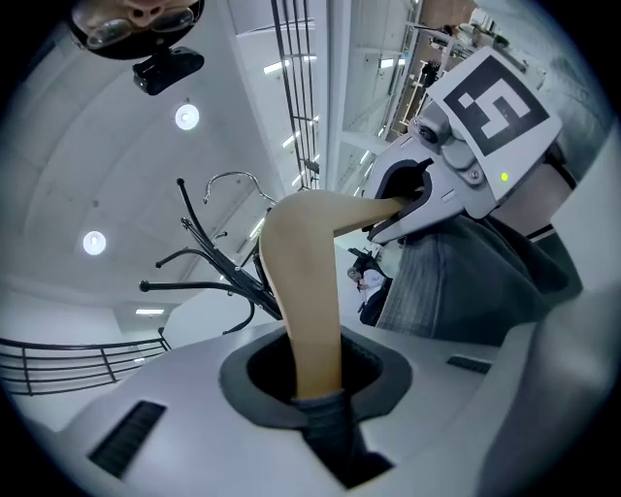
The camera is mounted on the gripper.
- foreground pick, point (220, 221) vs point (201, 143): Point (201, 143).
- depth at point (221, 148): 3.42 m.
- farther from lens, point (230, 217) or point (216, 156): Point (230, 217).
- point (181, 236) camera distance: 3.80 m.
